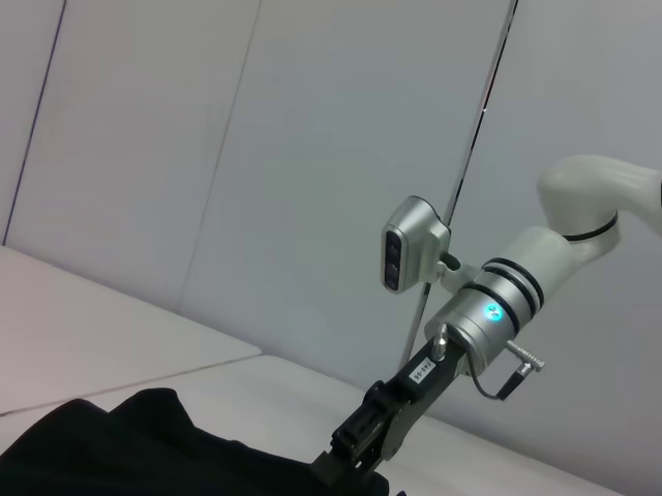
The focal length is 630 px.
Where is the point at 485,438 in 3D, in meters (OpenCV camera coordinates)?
(0.213, 0.247, 0.836)

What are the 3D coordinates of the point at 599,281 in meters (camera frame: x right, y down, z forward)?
(0.351, 0.038, 0.810)

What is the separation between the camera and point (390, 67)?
35.92 inches

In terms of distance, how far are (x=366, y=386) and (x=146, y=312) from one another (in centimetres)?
35.4

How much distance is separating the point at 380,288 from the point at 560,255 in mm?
371

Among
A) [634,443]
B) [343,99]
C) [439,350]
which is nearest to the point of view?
[439,350]

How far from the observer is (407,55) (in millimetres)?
904

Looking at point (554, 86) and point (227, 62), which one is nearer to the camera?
point (554, 86)

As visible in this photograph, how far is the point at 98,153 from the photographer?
3.561 ft

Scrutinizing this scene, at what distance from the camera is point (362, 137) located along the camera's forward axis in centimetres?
92.4

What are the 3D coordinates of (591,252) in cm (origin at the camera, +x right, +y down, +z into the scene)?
(24.6, 0.1, 58.4)

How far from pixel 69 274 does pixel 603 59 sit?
2.872ft

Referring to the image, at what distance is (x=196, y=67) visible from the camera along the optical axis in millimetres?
1023

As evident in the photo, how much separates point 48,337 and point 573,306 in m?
0.644

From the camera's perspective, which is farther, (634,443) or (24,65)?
(24,65)

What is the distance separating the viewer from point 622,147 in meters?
0.806

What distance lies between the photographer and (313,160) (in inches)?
37.40

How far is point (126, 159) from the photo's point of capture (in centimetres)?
106.6

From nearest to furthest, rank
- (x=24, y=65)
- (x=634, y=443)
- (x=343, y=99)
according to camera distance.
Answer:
1. (x=634, y=443)
2. (x=343, y=99)
3. (x=24, y=65)

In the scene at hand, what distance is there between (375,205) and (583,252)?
37.6cm

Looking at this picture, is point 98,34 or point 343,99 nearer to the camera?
point 343,99

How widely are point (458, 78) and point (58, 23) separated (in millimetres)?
713

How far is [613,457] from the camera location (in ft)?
2.603
